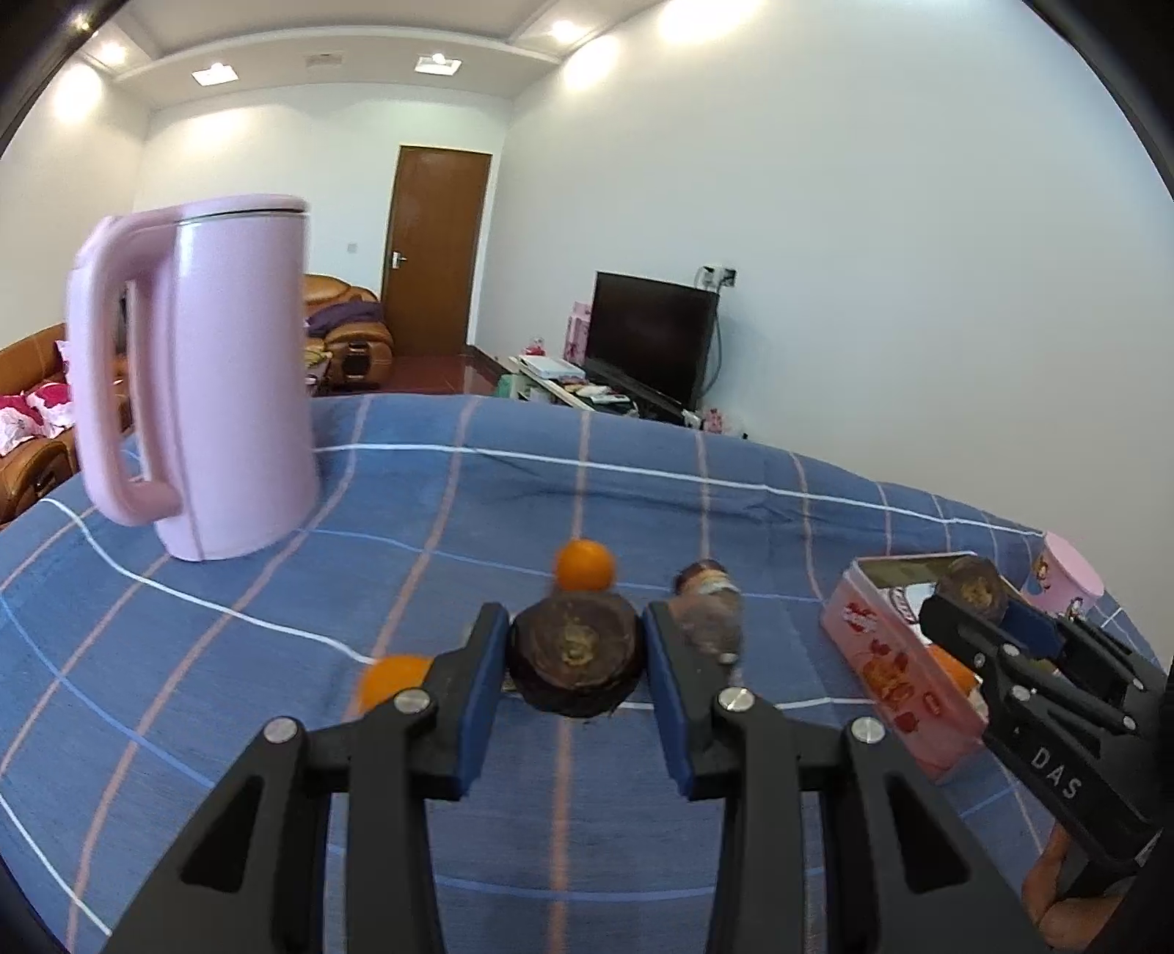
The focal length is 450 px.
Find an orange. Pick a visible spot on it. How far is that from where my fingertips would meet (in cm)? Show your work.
Where the fingertips would meet: at (573, 619), depth: about 13.1 cm
Orange: at (585, 564), depth: about 24.2 cm
Forward = object depth - fingertip depth = 24.2 - 13.1 = 11.1 cm
Right of the fingertips: about 0.6 cm
Down from the fingertips: about -0.1 cm
Total distance = sqrt(forward^2 + right^2 + down^2) = sqrt(11.1^2 + 0.6^2 + (-0.1)^2) = 11.1 cm
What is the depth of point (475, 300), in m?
3.986
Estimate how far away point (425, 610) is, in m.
0.221
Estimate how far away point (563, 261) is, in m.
2.520
